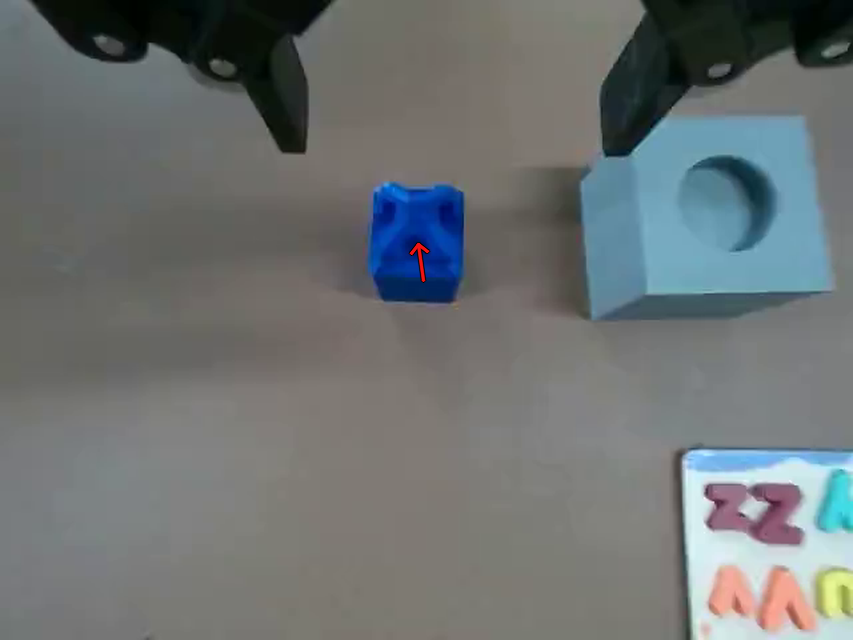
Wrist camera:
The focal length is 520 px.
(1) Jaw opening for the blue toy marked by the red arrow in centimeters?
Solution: 4.5 cm.
